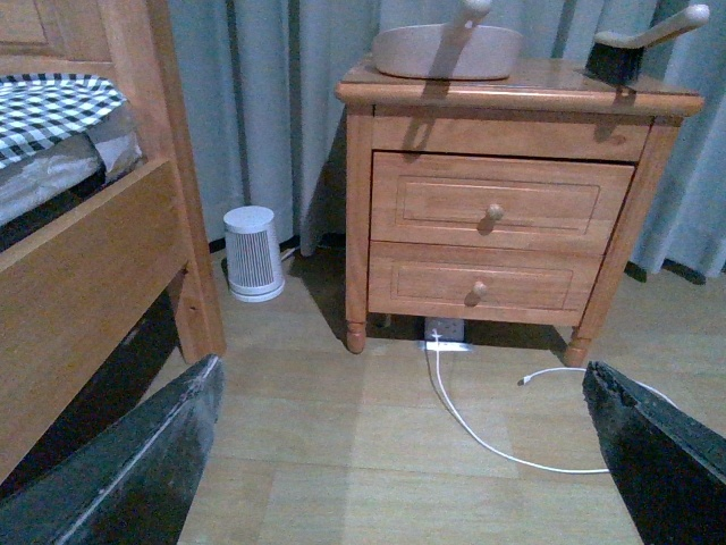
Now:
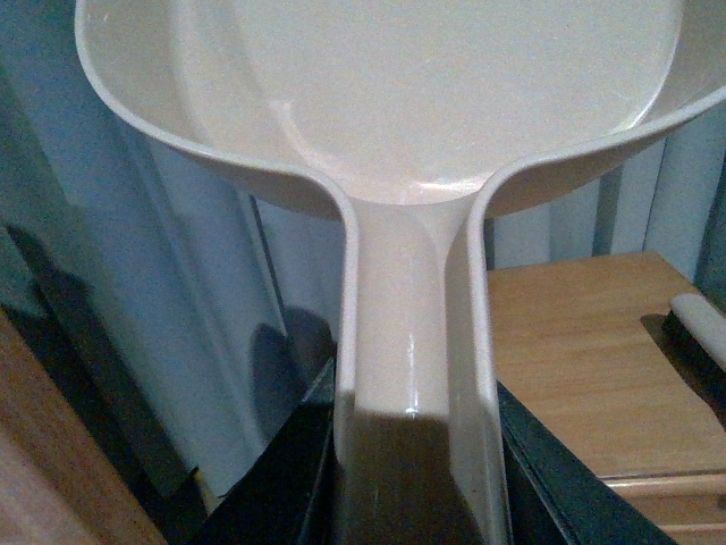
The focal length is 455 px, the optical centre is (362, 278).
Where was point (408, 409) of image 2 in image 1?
out of view
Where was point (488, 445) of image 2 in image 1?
moved
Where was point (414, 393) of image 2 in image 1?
out of view
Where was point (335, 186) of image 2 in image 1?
out of view
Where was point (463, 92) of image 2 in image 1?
out of view
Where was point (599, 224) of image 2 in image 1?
hidden
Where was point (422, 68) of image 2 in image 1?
out of view
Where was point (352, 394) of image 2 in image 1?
moved
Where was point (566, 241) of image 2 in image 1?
hidden
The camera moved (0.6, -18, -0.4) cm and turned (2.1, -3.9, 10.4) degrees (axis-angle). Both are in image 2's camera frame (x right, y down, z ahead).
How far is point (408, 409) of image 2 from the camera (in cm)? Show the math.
In image 1: out of view, so can't triangulate
Depth by eye ≈ 8.7 cm
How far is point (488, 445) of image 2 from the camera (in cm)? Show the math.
In image 1: it moved, so can't triangulate
Depth by eye ≈ 7.4 cm
